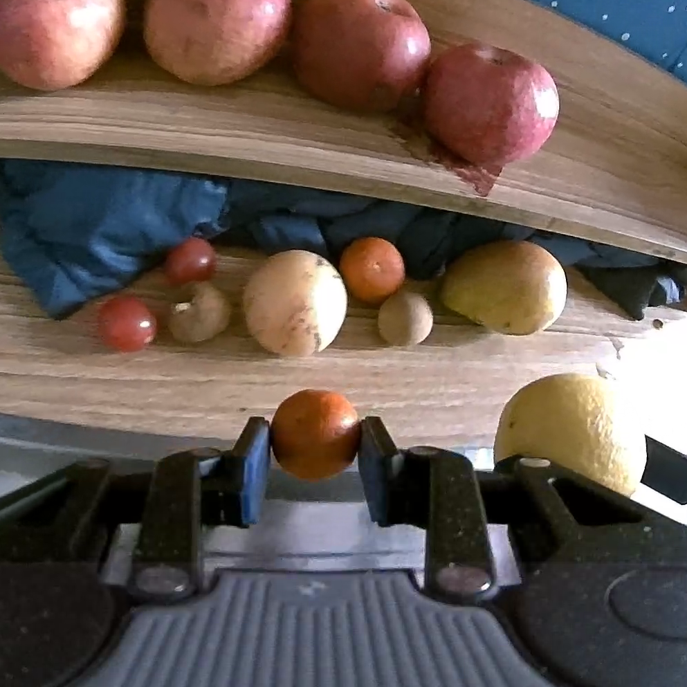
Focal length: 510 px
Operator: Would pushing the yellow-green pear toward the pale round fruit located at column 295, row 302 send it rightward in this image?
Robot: no
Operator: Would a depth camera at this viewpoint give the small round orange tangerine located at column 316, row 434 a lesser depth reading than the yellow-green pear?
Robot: yes
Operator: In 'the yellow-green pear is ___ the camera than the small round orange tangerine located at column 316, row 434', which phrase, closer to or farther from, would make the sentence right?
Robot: farther from
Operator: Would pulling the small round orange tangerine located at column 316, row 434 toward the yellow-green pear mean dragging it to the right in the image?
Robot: yes
